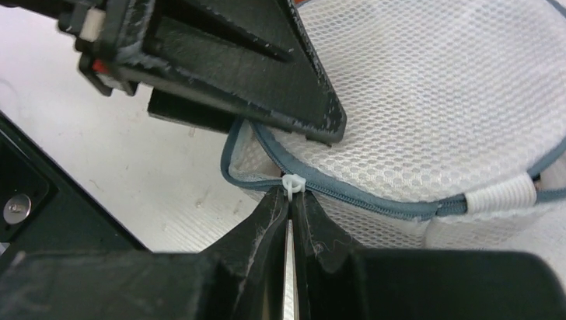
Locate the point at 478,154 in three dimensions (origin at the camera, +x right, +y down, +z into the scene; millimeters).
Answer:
(84, -2, 141)

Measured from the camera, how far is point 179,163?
12.80 inches

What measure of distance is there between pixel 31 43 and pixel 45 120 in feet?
0.38

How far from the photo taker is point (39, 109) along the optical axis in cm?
38.2

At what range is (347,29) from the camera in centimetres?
17.9

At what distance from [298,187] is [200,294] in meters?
0.10

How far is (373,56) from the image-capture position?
17.1 centimetres

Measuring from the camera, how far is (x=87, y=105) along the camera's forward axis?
369 mm

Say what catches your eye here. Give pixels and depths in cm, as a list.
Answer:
- zip [382, 205]: 13.9 cm

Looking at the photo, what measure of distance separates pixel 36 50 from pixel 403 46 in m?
0.43

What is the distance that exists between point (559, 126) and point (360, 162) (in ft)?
0.28

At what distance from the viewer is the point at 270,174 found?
6.24 inches

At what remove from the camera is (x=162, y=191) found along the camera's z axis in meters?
0.32

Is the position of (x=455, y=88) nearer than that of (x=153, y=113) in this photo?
Yes

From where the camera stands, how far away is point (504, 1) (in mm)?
162

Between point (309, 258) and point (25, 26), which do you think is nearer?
point (309, 258)

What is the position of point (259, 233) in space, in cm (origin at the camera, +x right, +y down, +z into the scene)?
(-0.6, 2.0, 9.2)

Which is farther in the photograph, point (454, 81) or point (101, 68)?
point (454, 81)
